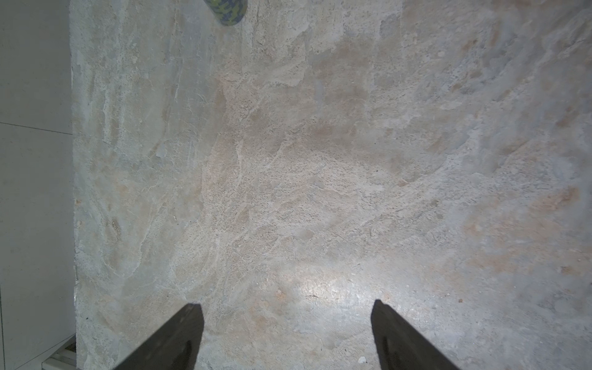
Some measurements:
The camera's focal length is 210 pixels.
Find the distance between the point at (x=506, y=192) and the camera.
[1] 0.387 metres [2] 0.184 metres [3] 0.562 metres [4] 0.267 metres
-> [2]
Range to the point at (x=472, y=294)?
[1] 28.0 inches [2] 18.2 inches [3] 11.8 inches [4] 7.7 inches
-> [4]
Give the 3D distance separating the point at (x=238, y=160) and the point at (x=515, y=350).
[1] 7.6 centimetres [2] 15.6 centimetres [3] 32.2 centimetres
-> [3]
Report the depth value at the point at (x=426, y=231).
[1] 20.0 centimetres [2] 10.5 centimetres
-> [1]
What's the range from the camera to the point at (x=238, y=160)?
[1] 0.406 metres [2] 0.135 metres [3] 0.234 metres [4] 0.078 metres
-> [3]
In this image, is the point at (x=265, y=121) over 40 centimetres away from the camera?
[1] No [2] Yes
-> [1]
